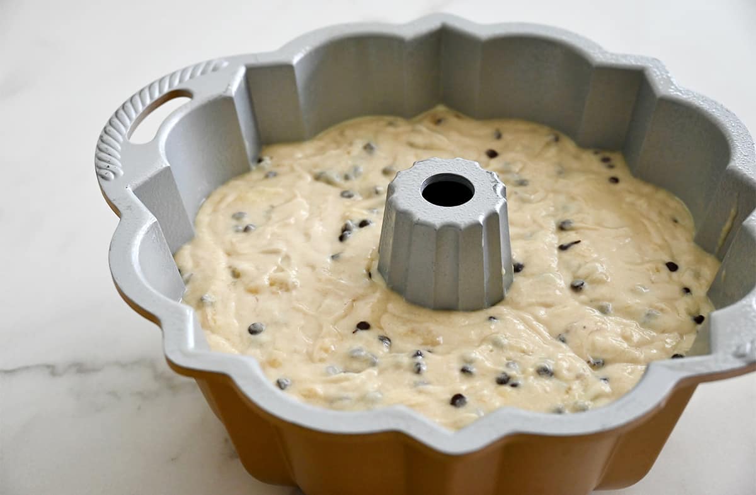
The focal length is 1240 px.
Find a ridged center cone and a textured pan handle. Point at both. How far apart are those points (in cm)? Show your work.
Ridged center cone: at (446, 235), depth ≈ 46.5 cm
Textured pan handle: at (141, 111), depth ≈ 50.9 cm
Offset across the image ≈ 13.3 cm
Depth offset = 50.9 − 46.5 = 4.4 cm
Distance = √(offset across the image² + depth offset²) = √(13.3² + 4.4²) = 14.0 cm
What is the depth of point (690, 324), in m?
0.469
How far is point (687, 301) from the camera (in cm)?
47.6
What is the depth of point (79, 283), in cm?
56.9
